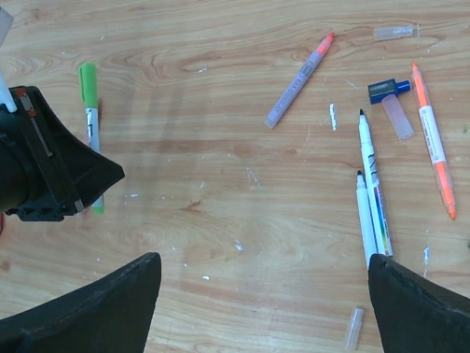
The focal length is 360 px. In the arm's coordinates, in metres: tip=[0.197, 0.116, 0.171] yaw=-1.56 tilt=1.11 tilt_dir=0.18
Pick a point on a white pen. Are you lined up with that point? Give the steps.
White pen: at (376, 202)
Going straight down, the gripper lands at: (324, 277)
Offset right in the image ≈ 0.045 m
Offset up in the image ≈ 0.058 m
Image right, in the arm's axes = (cos(yaw), sin(yaw)) = (cos(-1.56), sin(-1.56)) = (0.011, -1.000)
Image up, in the arm's axes = (-sin(yaw), cos(yaw)) = (1.000, 0.011)
Move = offset right * image right + offset up * image up = 0.045 * (0.011, -1.000) + 0.058 * (1.000, 0.011) = (0.058, -0.044) m
New position = tip + move = (0.197, 0.116) + (0.058, -0.044) = (0.255, 0.072) m
Distance to move = sqrt(0.058^2 + (-0.044)^2) = 0.073 m
Lined up (within 0.02 m)? 0.073 >= 0.02, so no
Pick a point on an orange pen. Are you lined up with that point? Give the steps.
Orange pen: at (425, 111)
Going straight down, the gripper lands at: (324, 277)
Offset right in the image ≈ 0.088 m
Offset up in the image ≈ 0.129 m
Image right, in the arm's axes = (cos(yaw), sin(yaw)) = (cos(-1.56), sin(-1.56)) = (0.011, -1.000)
Image up, in the arm's axes = (-sin(yaw), cos(yaw)) = (1.000, 0.011)
Move = offset right * image right + offset up * image up = 0.088 * (0.011, -1.000) + 0.129 * (1.000, 0.011) = (0.130, -0.087) m
New position = tip + move = (0.197, 0.116) + (0.130, -0.087) = (0.327, 0.029) m
Distance to move = sqrt(0.130^2 + (-0.087)^2) = 0.156 m
Lined up (within 0.02 m)? 0.156 >= 0.02, so no
